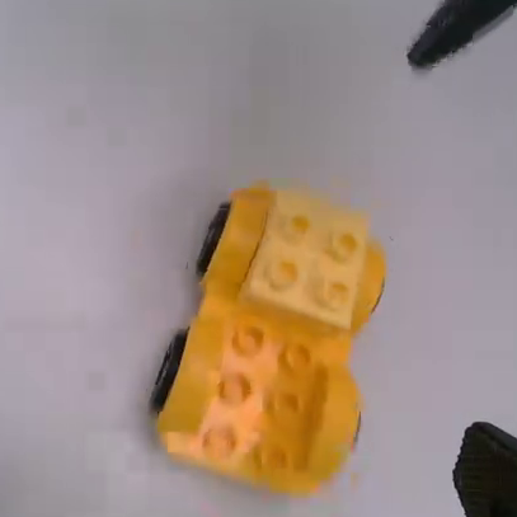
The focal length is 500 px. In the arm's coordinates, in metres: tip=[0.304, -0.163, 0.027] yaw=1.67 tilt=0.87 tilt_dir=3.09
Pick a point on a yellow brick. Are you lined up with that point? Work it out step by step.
Yellow brick: at (305, 269)
Where the gripper would land if it went straight down: (190, 463)
Error right in the picture ~ 0.030 m
Error up in the picture ~ 0.053 m
Picture right, in the arm's axes = (cos(yaw), sin(yaw)) = (cos(1.67), sin(1.67)) = (-0.099, 0.995)
Picture up, in the arm's axes = (-sin(yaw), cos(yaw)) = (-0.995, -0.099)
Move = error right * picture right + error up * picture up = 0.030 * (-0.099, 0.995) + 0.053 * (-0.995, -0.099) = (-0.056, 0.025) m
New position = tip + move = (0.304, -0.163) + (-0.056, 0.025) = (0.248, -0.138) m
Distance to move = sqrt((-0.056)**2 + 0.025**2) = 0.061 m
Lined up (within 0.02 m)? 0.061 >= 0.02, so no
